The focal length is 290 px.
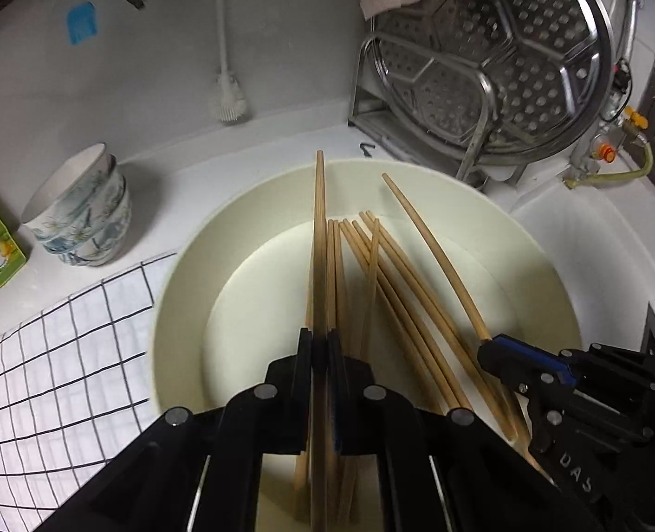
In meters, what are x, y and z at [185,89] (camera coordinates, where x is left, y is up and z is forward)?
(0.167, 0.210, 0.258)

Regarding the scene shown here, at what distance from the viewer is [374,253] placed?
23.1 centimetres

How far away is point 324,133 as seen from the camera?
0.394 metres

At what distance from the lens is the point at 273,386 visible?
80 millimetres

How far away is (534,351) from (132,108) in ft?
1.383

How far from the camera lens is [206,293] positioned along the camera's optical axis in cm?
18.6

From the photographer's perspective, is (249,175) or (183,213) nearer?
(183,213)

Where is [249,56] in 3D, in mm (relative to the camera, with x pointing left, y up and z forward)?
(92, 255, 266)

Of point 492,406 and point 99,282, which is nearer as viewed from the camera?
point 492,406

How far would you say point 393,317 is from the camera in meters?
0.201

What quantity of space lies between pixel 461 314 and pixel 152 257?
0.276 m

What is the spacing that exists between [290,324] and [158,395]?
0.106 metres

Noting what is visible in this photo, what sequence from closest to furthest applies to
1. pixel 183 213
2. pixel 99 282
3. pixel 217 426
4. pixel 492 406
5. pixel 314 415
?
pixel 217 426 < pixel 314 415 < pixel 492 406 < pixel 99 282 < pixel 183 213

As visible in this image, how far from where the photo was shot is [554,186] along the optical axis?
398 millimetres

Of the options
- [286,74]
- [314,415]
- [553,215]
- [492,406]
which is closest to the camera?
[314,415]

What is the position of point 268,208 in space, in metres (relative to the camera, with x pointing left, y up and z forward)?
(0.045, 0.045, 0.213)

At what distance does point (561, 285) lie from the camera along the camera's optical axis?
0.168m

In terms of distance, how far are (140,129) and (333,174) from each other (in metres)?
0.250

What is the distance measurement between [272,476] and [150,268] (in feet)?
0.646

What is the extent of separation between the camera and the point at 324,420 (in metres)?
0.108

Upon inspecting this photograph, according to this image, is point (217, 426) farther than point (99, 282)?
No

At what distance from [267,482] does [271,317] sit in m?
0.116

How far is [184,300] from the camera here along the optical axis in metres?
0.160
